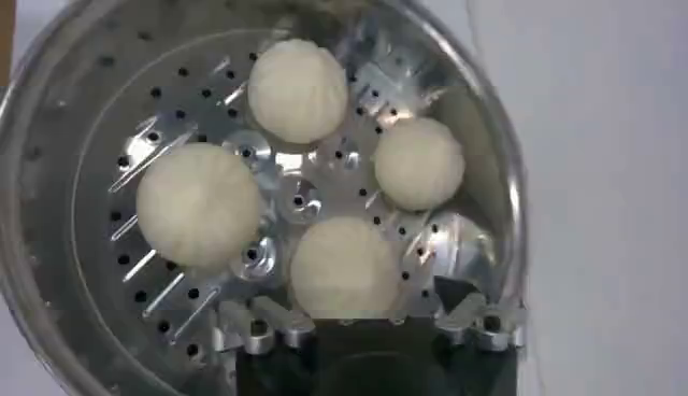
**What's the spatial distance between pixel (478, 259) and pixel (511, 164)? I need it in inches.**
approx. 3.0 in

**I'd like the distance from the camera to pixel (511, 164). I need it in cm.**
approx. 25.2 cm

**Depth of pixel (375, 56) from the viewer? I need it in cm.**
approx. 29.0 cm

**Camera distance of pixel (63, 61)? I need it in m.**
approx. 0.177 m

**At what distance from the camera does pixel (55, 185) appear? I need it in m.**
approx. 0.194 m

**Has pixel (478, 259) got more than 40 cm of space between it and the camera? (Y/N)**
N

